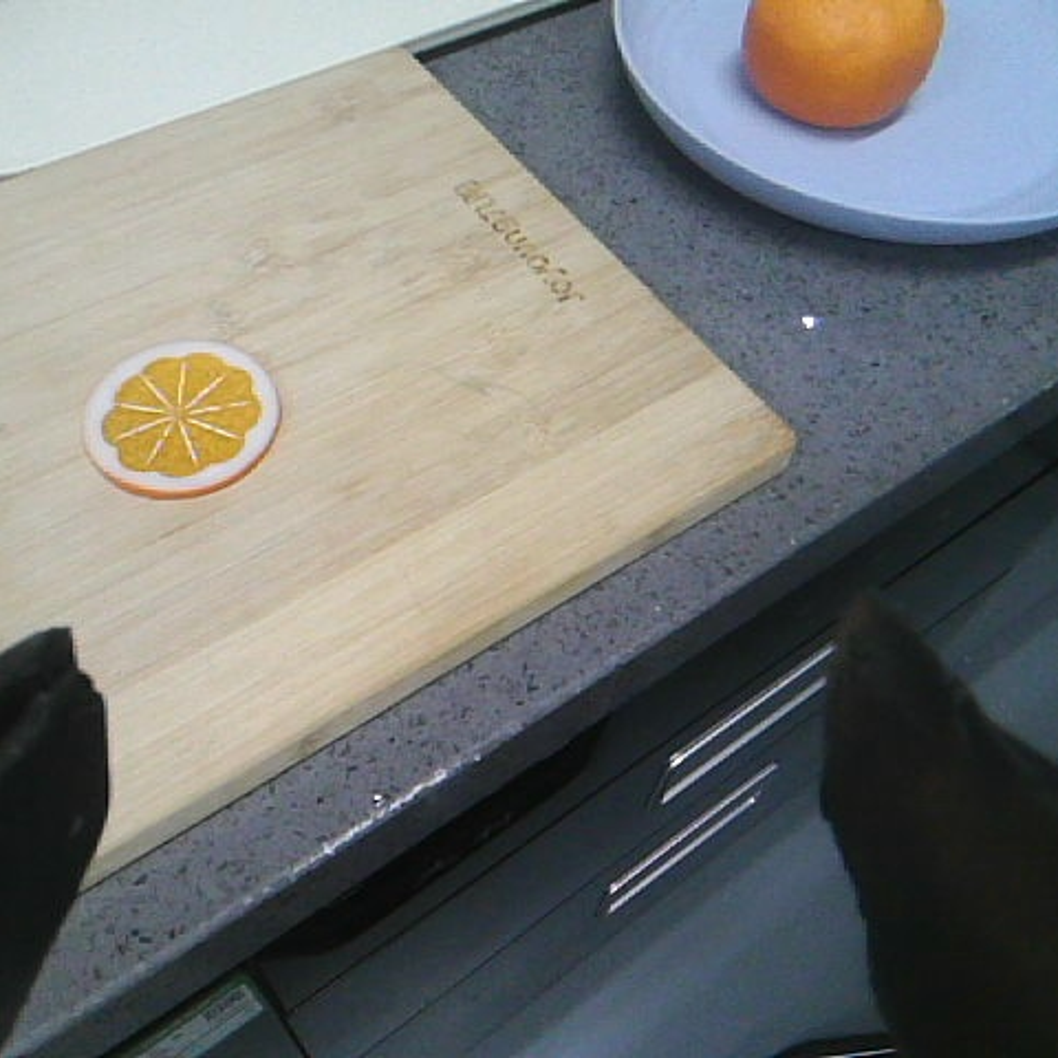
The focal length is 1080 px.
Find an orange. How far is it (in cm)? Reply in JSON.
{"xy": [836, 65], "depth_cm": 40.7}
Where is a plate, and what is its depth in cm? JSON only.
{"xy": [1048, 109], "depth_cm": 44.6}
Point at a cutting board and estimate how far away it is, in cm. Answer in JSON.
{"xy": [503, 424], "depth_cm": 33.6}
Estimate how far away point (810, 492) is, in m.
0.34
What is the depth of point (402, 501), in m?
0.32
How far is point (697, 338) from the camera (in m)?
0.36
